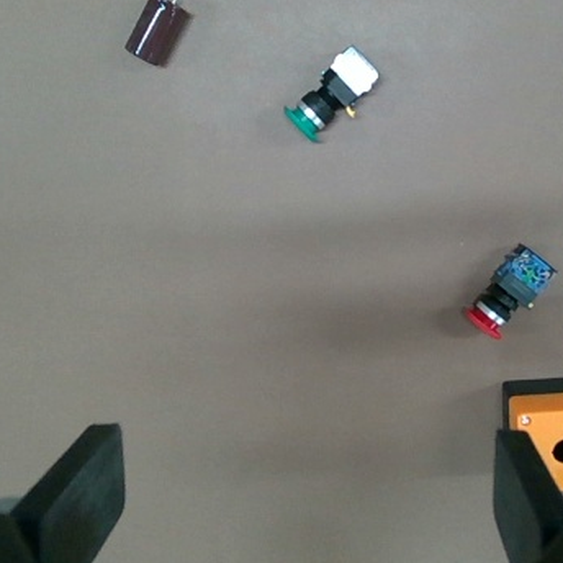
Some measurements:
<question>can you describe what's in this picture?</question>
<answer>a view down at a plain greyish-brown surface with two push-button switches, a dark shiny cylinder at the top, part of an orange and black object on the right, and dark gripper fingers at the bottom.</answer>
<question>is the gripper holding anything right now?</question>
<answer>no, its fingers are open with nothing held between them.</answer>
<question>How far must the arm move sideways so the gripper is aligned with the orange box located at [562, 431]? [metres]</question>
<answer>right 0.18</answer>
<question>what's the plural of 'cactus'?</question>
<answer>cacti or cactuses</answer>
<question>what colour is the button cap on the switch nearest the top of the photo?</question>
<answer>green</answer>
